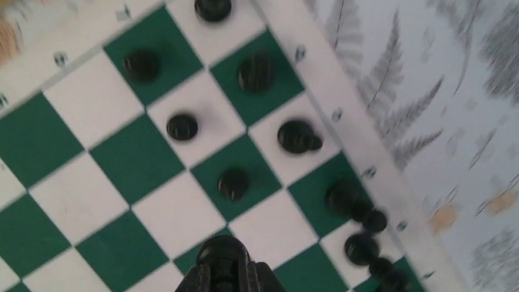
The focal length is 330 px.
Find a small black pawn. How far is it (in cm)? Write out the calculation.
Location: (182, 123)
Edge pixels: (166, 127), (198, 127)
Apparent span = 198 - 166 = 32 px
Actual span ~ 1.6 cm
Distance from the camera = focal length * actual span / apparent span = 330 * 1.6 / 32 = 16.5 cm
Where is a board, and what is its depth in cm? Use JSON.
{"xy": [62, 207], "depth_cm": 17.3}
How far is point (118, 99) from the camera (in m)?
0.165
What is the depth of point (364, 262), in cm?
17.1
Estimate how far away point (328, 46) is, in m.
0.166
